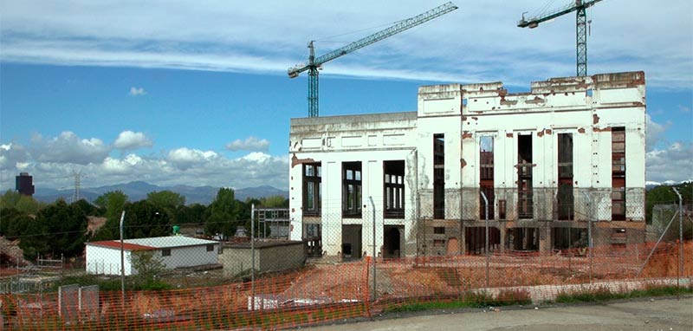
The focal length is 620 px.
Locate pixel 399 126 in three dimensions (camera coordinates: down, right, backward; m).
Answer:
(-2.54, 3.52, -41.09)

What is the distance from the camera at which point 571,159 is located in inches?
1657

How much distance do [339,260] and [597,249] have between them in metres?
16.1

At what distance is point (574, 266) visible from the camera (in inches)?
1062

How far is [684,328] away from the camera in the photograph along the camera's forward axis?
1188 cm

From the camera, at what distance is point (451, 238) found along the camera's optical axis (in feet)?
127

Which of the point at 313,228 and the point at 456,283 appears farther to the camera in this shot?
the point at 313,228

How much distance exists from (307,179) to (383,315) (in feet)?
106

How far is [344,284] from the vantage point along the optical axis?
20.2 m

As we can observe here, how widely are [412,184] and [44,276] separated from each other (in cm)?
2445

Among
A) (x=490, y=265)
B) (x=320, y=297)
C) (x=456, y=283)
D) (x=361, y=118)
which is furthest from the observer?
(x=361, y=118)

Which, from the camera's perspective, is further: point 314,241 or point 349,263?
point 314,241

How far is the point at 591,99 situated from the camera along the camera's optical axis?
119 feet

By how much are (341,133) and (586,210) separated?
1643 cm

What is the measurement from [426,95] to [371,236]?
33.4 feet

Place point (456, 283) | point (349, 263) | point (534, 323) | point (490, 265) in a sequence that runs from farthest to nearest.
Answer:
point (349, 263)
point (490, 265)
point (456, 283)
point (534, 323)

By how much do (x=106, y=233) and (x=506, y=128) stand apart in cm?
3552

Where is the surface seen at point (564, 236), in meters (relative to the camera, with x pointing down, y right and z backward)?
(4.58, 14.13, -40.38)

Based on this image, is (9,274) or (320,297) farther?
(9,274)

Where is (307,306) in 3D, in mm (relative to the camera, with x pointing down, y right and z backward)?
(3197, -895, -14141)

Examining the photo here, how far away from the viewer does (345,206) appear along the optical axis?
1745 inches

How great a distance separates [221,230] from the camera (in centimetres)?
7656

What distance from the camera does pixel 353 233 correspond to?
144 feet
